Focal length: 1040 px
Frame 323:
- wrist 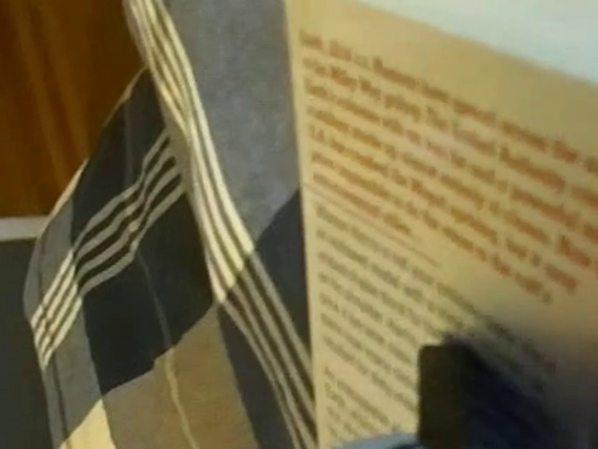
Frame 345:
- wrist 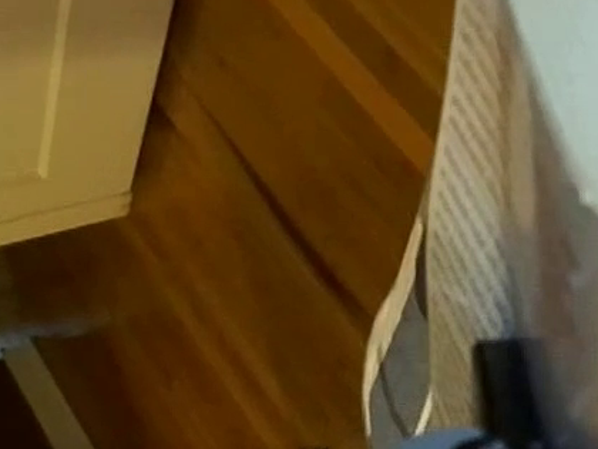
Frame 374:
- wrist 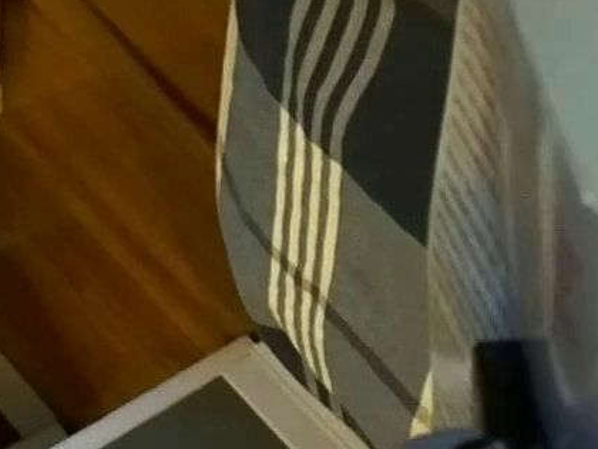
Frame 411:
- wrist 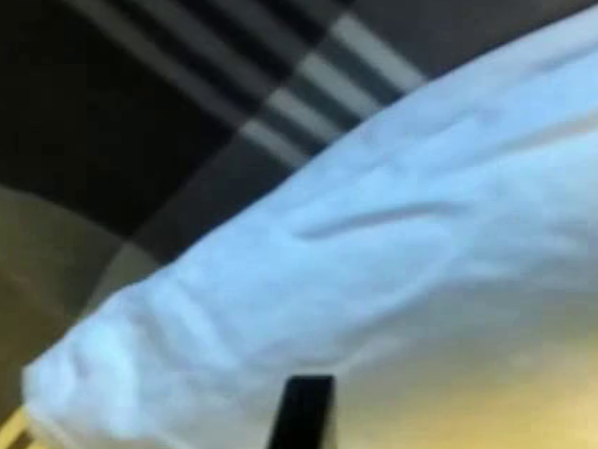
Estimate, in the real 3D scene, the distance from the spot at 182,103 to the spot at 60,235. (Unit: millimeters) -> 58 millimetres.
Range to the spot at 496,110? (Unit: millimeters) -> 196 millimetres.
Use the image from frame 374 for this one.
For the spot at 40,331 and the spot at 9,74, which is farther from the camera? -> The spot at 40,331.
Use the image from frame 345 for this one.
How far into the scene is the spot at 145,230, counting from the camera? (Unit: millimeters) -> 2486 millimetres.
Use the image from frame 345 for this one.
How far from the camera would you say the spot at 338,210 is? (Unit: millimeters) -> 1803 millimetres.
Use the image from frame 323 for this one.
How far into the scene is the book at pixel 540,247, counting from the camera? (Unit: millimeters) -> 134 millimetres.
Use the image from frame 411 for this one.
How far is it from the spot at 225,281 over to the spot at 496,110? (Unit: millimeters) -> 62 millimetres.
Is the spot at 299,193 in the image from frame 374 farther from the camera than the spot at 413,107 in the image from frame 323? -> Yes.
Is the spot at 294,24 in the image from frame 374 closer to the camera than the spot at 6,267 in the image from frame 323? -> Yes.
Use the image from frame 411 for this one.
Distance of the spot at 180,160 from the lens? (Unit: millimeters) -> 237 millimetres.
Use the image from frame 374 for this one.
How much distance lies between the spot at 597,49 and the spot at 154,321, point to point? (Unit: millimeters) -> 2153 millimetres.
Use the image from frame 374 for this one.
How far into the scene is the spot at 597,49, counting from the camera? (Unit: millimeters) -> 120 millimetres.
